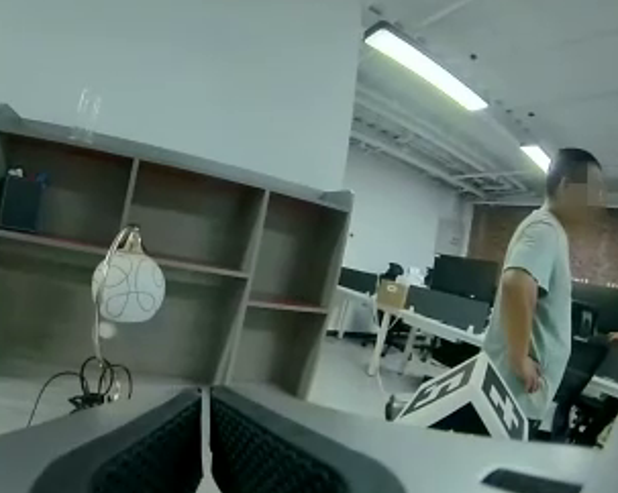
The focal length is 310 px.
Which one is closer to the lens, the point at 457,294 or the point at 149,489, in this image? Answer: The point at 149,489
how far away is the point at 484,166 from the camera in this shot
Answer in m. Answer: 4.29 m
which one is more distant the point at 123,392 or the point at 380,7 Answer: The point at 380,7
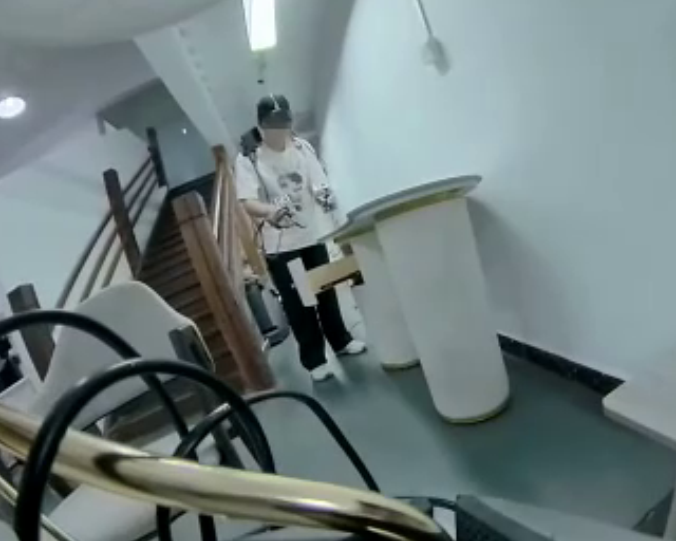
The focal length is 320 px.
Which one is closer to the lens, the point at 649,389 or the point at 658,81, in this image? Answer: The point at 649,389
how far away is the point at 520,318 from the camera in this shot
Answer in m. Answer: 1.09 m
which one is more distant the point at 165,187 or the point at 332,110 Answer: The point at 165,187
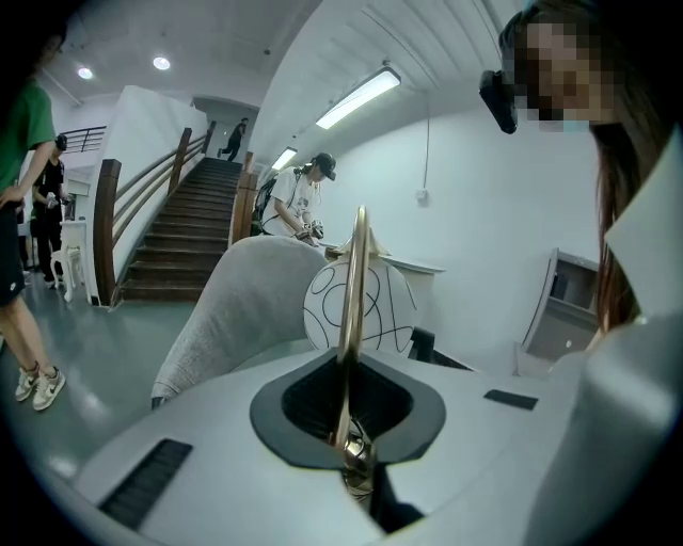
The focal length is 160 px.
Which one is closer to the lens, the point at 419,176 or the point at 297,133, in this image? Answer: The point at 419,176
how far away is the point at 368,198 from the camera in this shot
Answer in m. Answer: 1.76 m
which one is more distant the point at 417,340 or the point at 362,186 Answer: The point at 362,186
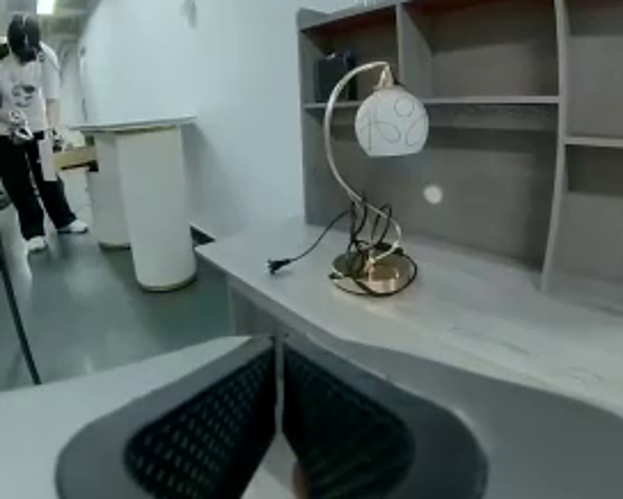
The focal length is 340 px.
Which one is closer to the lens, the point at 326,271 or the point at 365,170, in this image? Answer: The point at 326,271
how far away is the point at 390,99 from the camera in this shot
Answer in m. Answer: 0.54 m
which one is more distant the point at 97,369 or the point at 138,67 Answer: The point at 138,67
